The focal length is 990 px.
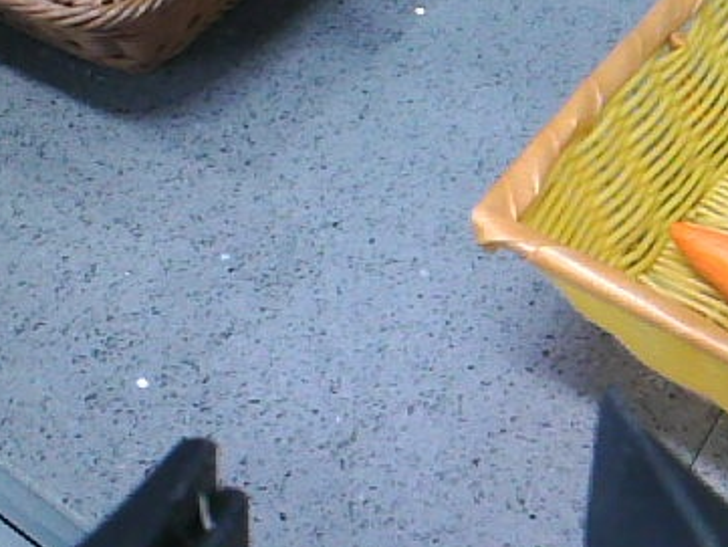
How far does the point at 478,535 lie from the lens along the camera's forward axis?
1.054 feet

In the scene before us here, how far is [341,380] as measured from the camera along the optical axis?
361 millimetres

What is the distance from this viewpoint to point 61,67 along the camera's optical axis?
1.575ft

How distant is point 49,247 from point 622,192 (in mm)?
227

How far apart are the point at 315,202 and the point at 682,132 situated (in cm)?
15.0

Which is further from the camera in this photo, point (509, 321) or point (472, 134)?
point (472, 134)

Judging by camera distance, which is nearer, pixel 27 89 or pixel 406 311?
pixel 406 311

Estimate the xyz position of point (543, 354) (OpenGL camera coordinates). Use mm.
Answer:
(66, -29, -363)

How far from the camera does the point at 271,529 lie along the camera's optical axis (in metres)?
0.33

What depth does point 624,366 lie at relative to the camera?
1.175 feet

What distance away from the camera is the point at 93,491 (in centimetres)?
33.8

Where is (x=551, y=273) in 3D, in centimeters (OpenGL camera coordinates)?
(5.5, 0.0, -28.9)

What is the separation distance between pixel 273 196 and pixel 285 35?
10.9cm

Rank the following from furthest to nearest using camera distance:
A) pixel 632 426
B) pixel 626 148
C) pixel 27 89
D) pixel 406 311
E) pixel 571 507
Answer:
pixel 27 89, pixel 406 311, pixel 626 148, pixel 571 507, pixel 632 426

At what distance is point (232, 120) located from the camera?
0.45 metres

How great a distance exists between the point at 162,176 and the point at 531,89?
6.78 inches

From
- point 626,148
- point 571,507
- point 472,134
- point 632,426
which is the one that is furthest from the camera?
point 472,134

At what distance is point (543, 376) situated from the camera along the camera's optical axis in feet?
1.17

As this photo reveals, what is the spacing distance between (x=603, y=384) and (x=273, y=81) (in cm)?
21.4

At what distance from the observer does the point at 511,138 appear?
43.6 centimetres

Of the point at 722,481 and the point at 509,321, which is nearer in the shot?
the point at 722,481

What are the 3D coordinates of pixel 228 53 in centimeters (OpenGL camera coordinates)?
(-6.6, 10.7, -48.0)

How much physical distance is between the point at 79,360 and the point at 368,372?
0.351 feet
